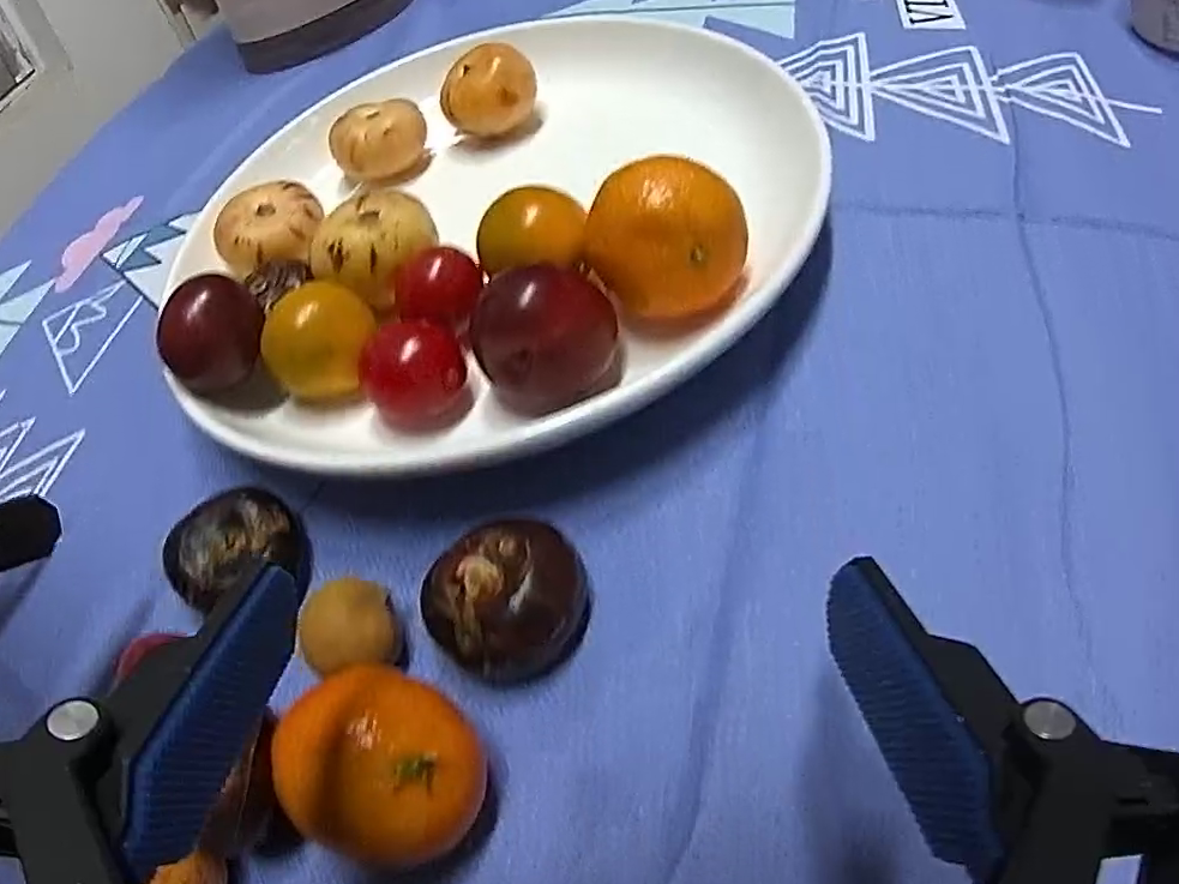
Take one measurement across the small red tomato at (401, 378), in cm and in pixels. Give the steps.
Physical span ~ 3.2 cm
Edges: (361, 383), (469, 370)
Apparent span = sqrt((469 - 361)**2 + (383 - 370)**2) = 109 px
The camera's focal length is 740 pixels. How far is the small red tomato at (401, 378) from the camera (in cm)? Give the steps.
Depth = focal length * physical span / apparent span = 740 * 3.2 / 109 = 21.7 cm
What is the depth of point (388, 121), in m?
0.303
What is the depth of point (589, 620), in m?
0.176
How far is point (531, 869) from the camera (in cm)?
13.7
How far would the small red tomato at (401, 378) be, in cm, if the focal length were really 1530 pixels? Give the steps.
Depth = focal length * physical span / apparent span = 1530 * 3.2 / 109 = 44.9 cm
